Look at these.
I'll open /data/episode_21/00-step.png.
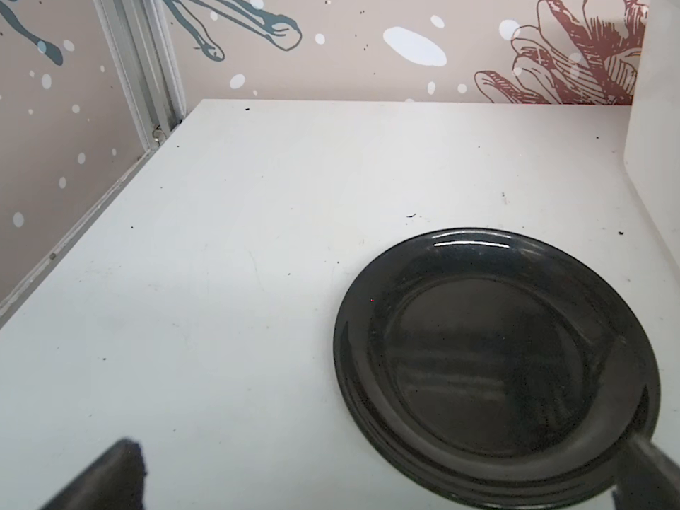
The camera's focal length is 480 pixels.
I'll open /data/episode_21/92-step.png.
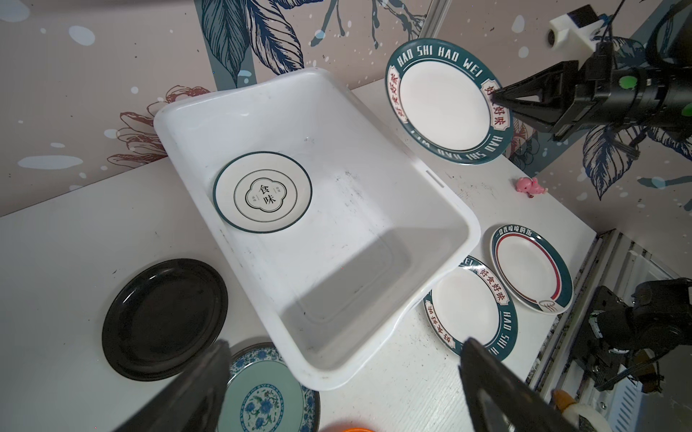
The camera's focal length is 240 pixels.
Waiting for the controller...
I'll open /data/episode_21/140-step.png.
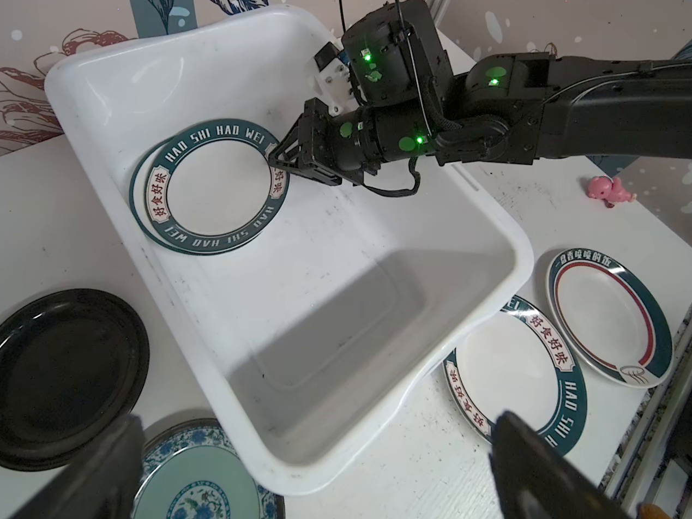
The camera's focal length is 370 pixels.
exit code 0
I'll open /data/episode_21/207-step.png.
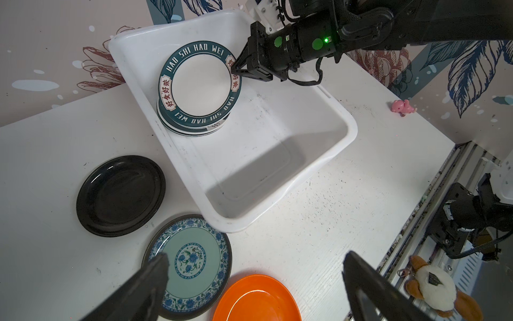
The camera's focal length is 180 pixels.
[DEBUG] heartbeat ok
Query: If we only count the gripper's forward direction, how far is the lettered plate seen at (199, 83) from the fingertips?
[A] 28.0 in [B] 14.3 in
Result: B
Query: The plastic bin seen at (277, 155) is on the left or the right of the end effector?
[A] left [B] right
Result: B
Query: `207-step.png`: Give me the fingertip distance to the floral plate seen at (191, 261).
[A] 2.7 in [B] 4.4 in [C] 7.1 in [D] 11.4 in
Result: D
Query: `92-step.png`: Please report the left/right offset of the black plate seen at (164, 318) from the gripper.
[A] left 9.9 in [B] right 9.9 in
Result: A
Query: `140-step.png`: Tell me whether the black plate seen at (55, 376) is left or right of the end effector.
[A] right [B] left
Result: B
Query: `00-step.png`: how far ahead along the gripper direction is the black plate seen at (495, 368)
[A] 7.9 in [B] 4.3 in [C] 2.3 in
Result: B
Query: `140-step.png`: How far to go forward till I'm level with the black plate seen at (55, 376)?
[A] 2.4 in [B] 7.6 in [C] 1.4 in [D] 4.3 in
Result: B
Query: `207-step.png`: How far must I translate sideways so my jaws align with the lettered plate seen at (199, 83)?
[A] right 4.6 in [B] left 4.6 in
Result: B
